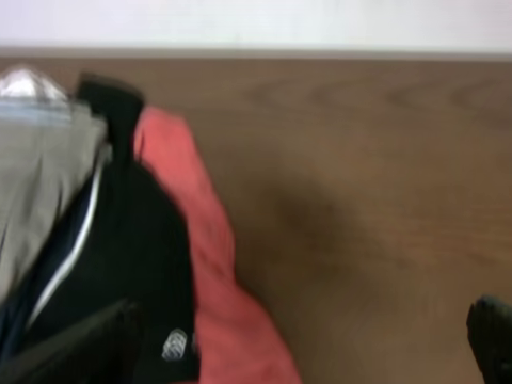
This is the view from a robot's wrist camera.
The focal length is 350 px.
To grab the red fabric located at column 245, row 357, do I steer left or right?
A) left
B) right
A) left
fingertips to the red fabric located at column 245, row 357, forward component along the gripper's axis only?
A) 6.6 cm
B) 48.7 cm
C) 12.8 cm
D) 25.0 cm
C) 12.8 cm
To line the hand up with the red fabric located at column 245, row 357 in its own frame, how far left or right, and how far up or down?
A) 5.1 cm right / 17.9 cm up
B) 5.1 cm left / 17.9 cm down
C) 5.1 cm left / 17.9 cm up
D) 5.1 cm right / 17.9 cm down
B) 5.1 cm left / 17.9 cm down
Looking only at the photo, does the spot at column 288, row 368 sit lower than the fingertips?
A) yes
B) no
A) yes
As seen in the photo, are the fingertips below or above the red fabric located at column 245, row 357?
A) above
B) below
A) above
